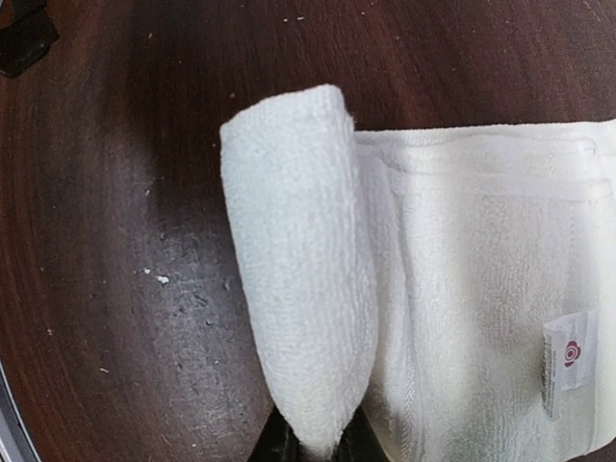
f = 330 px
**Question:** From the camera, how far is the spot at <328, 214> (cm)? Digits only.
**Answer:** 6.1

**Question:** So how far away from us is the spot at <338, 33> in this picture (cm)? Digits only.
**Answer:** 10.9

**Question:** Farther one, the spot at <325, 272> or the spot at <415, 271>?
**Answer:** spot at <415, 271>

**Question:** Measure the straight-line distance from the spot at <328, 214> to the spot at <454, 138>. (in cm) Digits only.
**Answer:** 6.6

**Question:** Tell me how far into the scene the spot at <163, 25> sits, measured from the camera. (in cm) Digits only.
**Answer:** 11.1

**Question:** Could you estimate how far the spot at <454, 138> is from the camera (cm)? Digits only.
**Answer:** 10.1

**Question:** Can you tell how far the spot at <70, 85> is from the camera (cm)? Digits only.
**Answer:** 11.2

